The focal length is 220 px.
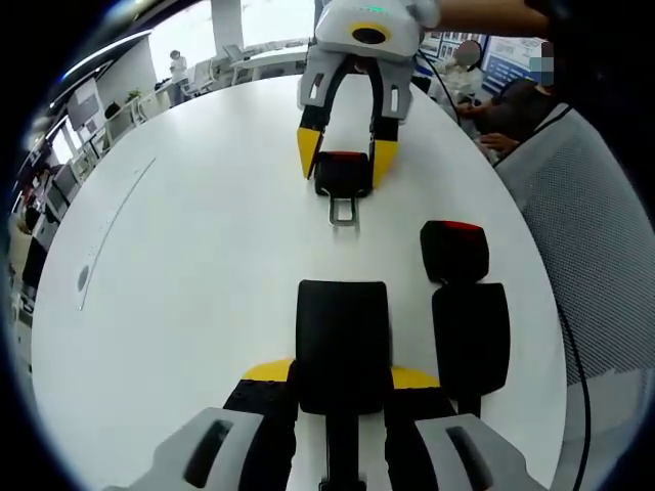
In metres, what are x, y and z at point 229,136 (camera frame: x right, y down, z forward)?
(-0.160, -0.185, 0.256)

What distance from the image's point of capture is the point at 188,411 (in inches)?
3.98

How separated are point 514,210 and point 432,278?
17.8 centimetres

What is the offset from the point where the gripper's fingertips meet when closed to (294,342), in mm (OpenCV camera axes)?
(-31, -5, 18)

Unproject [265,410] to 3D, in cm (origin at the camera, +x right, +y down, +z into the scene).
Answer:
(-2.6, 5.4, 6.2)

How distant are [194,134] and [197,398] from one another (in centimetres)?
39.2

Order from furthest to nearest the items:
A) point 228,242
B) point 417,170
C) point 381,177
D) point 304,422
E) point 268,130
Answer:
1. point 268,130
2. point 417,170
3. point 381,177
4. point 228,242
5. point 304,422

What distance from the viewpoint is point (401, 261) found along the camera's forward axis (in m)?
0.163

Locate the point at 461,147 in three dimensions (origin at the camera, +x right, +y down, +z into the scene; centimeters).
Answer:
(18.8, -17.1, 25.6)

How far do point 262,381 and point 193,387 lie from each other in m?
0.086

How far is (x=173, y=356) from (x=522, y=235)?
364 mm

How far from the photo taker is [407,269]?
160mm

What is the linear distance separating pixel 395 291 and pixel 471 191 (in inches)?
6.42

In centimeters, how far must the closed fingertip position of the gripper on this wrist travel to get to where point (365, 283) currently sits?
4.8

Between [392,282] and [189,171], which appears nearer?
[392,282]

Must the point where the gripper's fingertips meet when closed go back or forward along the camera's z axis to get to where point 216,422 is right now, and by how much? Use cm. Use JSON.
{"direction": "back", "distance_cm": 6.7}

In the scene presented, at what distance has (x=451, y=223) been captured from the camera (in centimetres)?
14.6

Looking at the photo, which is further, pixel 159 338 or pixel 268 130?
pixel 268 130

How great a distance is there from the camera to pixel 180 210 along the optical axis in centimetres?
18.7

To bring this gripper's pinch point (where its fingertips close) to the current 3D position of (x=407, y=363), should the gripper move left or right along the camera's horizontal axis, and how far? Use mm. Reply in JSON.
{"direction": "right", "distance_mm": 44}

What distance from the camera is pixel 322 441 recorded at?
102 mm

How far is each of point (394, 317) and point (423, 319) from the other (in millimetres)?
22

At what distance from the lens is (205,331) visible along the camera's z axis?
132 mm

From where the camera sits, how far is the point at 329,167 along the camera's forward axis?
0.611 ft

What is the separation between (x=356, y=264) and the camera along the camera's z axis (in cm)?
16.1

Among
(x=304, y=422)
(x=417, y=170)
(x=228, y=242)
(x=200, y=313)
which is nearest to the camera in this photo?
(x=304, y=422)

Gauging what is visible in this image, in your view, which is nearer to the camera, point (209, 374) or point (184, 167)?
point (209, 374)
